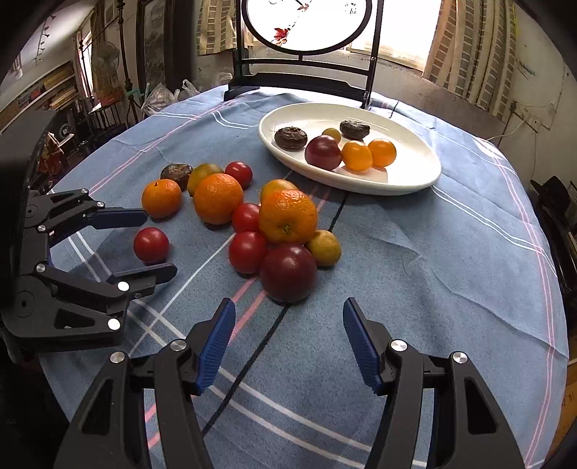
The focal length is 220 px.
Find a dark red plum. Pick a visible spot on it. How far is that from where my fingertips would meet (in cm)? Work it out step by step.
Where the fingertips would meet: pixel (291, 307), depth ≈ 12.9 cm
Dark red plum: pixel (289, 272), depth ≈ 13.3 cm
Forward = object depth - fingertip depth = 13.3 - 12.9 = 0.4 cm
Right of the fingertips ≈ -0.2 cm
Down from the fingertips ≈ -2.0 cm
Total distance = √(forward² + right² + down²) = √(0.4² + (-0.2)² + (-2.0)²) = 2.0 cm
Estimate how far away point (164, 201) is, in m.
0.184
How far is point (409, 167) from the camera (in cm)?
26.2
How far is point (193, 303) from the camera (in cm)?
14.6
